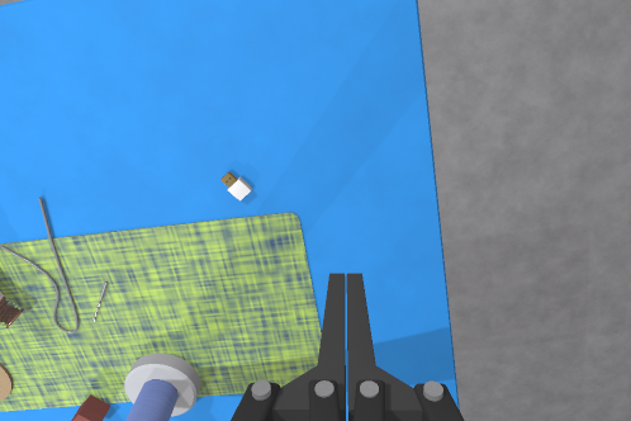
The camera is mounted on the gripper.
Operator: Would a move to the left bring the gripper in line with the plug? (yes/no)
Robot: yes
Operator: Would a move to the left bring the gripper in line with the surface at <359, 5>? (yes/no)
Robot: no
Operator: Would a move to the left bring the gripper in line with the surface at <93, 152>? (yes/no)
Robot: yes
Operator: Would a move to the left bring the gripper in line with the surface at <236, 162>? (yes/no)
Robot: yes
